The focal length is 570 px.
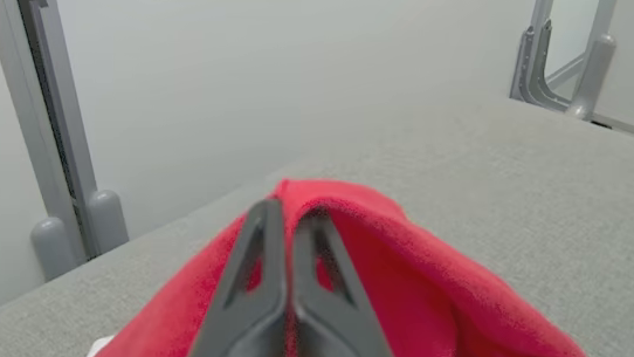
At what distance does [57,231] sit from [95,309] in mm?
341

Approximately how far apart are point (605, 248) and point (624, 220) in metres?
0.05

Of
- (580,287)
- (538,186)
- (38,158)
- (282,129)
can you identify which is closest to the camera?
(580,287)

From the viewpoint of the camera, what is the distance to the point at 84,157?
2.177ft

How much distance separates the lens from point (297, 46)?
836 millimetres

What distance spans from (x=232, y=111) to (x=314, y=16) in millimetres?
184

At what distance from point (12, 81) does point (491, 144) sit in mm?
489

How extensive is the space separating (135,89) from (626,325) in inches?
21.63

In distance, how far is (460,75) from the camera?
119.7 cm

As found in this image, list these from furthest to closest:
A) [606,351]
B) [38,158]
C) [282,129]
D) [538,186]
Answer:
[282,129], [38,158], [538,186], [606,351]

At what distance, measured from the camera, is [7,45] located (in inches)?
21.71

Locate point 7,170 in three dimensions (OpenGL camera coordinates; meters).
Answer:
(-0.326, 0.008, -0.595)

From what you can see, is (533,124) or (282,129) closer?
(533,124)

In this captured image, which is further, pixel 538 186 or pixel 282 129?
pixel 282 129

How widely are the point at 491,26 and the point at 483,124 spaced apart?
0.59m

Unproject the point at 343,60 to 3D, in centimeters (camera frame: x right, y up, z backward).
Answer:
(4.3, 18.8, -91.9)

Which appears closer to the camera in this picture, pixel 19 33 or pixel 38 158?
pixel 19 33

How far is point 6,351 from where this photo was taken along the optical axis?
33.7 centimetres

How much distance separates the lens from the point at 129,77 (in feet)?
2.17

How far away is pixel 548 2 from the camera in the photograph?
1123 millimetres

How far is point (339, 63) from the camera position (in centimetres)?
92.0

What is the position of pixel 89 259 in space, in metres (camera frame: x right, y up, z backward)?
(-0.287, -0.102, -0.718)

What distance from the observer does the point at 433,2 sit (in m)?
1.02
